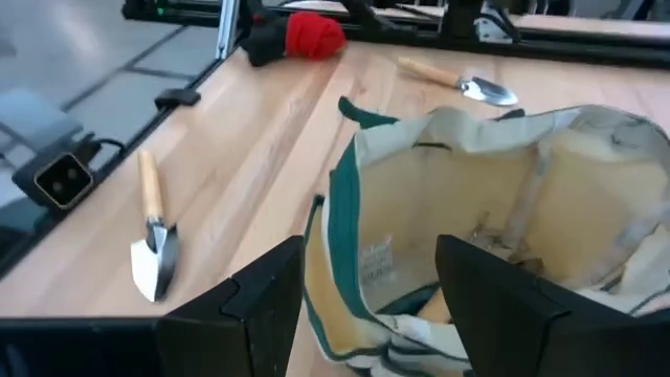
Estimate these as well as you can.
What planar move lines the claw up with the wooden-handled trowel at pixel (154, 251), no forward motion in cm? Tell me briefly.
It needs 17 cm left and 10 cm down.
